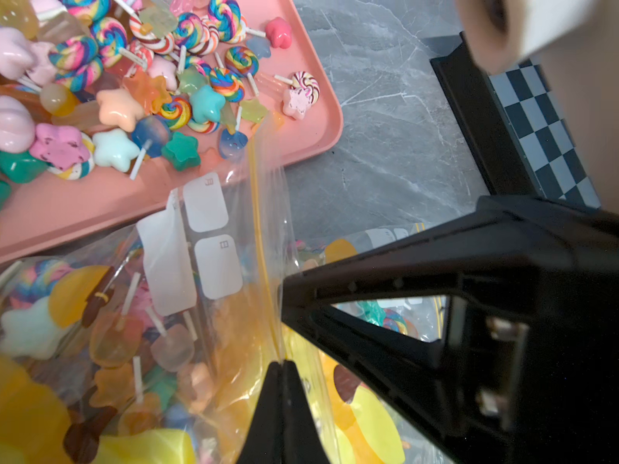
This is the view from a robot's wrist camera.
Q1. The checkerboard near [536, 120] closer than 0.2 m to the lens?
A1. nope

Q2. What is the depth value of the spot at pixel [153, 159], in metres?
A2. 0.153

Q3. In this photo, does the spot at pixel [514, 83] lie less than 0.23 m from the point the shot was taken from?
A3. nope

